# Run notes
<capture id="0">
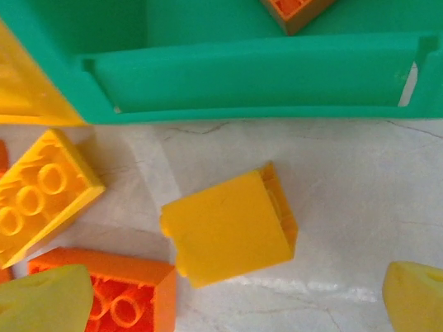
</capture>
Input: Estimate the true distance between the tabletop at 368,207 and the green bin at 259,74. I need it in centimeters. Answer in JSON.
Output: {"answer_cm": 7.3}
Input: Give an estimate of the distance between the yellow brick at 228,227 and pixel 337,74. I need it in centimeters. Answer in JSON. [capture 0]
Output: {"answer_cm": 5.8}
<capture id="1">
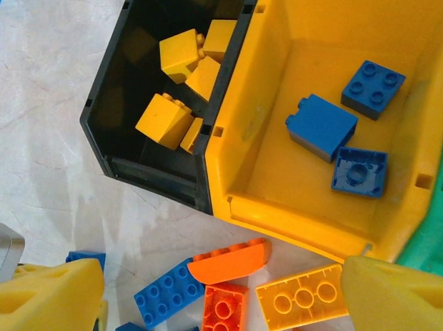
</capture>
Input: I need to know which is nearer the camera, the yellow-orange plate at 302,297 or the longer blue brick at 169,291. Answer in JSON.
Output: {"answer": "yellow-orange plate"}
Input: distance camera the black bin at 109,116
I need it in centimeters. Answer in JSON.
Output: {"answer_cm": 24.3}
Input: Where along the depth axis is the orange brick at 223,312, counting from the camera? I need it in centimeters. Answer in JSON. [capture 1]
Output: {"answer_cm": 21.4}
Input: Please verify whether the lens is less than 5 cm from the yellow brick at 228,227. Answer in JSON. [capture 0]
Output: {"answer": false}
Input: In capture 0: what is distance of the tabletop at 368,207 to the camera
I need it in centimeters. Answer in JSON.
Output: {"answer_cm": 12.5}
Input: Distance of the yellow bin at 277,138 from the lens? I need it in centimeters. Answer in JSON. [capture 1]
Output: {"answer_cm": 24.3}
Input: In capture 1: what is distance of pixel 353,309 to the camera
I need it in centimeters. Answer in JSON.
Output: {"answer_cm": 8.7}
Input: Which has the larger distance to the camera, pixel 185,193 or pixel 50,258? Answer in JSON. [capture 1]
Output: {"answer": "pixel 50,258"}
